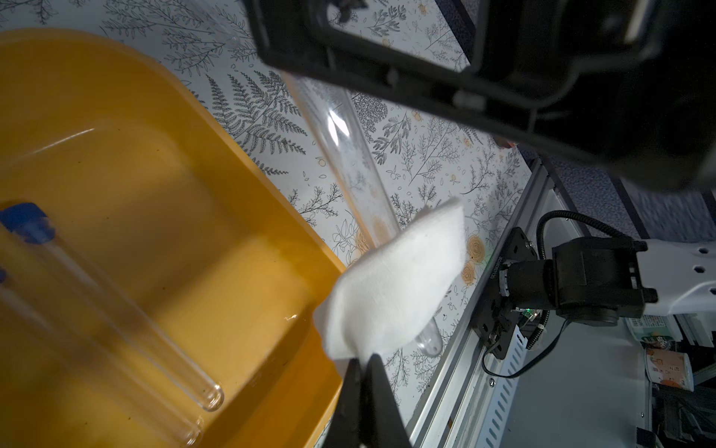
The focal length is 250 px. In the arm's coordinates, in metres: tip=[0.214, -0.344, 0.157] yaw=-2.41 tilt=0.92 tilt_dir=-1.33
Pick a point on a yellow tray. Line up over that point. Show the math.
Yellow tray: pixel (147, 187)
Where the gripper would land: (275, 335)
Offset right in the picture ~ -0.100 m
Offset up in the picture ~ 0.098 m
Picture right, in the arm's axes = (cos(yaw), sin(yaw)) = (cos(-2.41), sin(-2.41)) = (-0.744, -0.668)
Picture up, in the arm's axes = (-sin(yaw), cos(yaw)) = (0.668, -0.744)
Move = offset right * picture right + offset up * picture up = -0.100 * (-0.744, -0.668) + 0.098 * (0.668, -0.744) = (0.140, -0.006) m
Target = tip + move = (0.214, -0.344) + (0.140, -0.006) = (0.354, -0.350) m
Length of the move = sqrt(0.140**2 + (-0.006)**2) = 0.140 m
Lined up before the move (within 0.02 m)? 0.140 >= 0.02, so no
